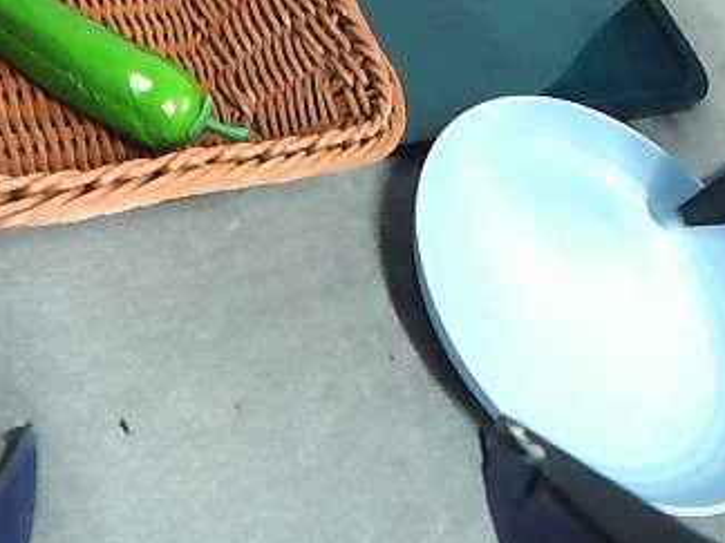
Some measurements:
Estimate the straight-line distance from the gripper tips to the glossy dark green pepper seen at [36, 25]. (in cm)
25.3cm
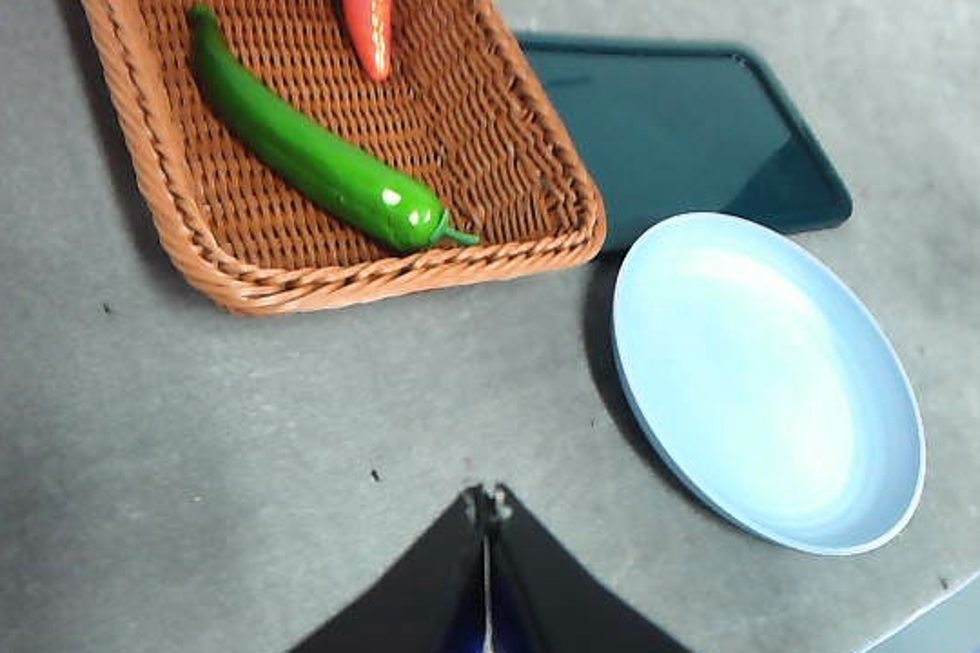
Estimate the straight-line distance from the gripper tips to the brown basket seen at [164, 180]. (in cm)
20.9cm
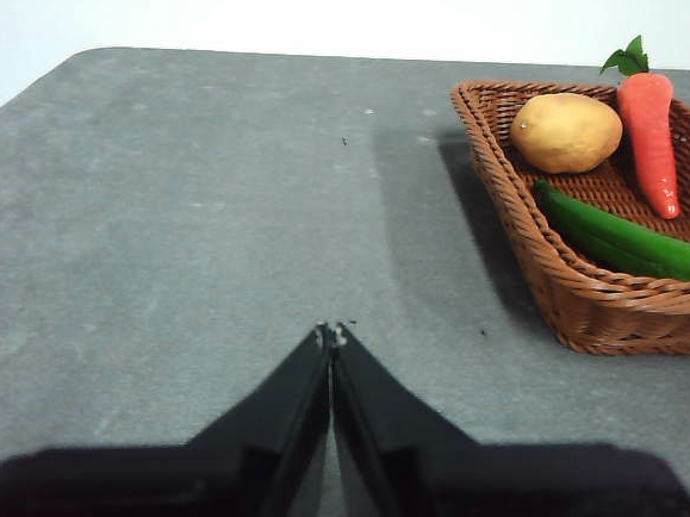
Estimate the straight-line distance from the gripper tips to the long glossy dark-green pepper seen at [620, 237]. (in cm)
25.2cm
